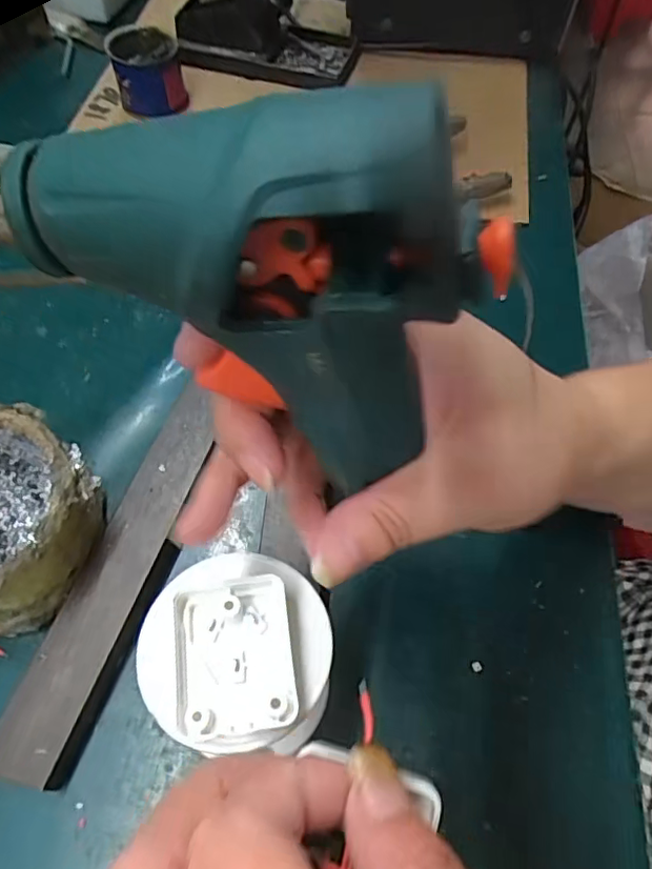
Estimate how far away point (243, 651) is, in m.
0.190
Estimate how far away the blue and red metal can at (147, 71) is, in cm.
44.5
